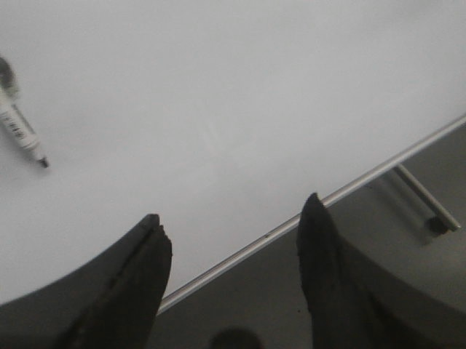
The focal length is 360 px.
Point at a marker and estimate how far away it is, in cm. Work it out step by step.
Location: (18, 127)
Opposite edges: (11, 134), (27, 122)
Size in the image = sqrt((27 - 11)^2 + (134 - 122)^2) = 20 px
Physical size: about 1.5 cm
Distance = focal length * physical size / size in the image = 360 * 1.5 / 20 = 27.0 cm
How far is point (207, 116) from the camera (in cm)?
36.6
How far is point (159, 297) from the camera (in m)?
0.111
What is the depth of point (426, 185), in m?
1.246
